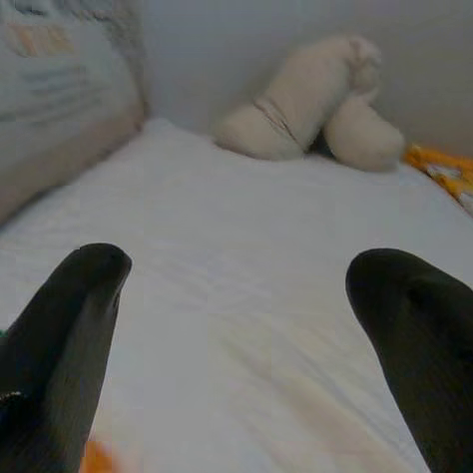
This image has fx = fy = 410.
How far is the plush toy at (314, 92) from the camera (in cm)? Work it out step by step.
Actual size ≈ 24.7 cm
Edge pixels: (309, 147), (320, 42)
Size in pixels = √((320 − 309)² + (147 − 42)²) = 106 px
Depth = focal length × actual size / size in pixels = 410 × 24.7 / 106 = 95.5 cm
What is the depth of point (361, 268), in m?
0.099
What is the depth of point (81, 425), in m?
0.076
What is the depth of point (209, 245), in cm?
57.2
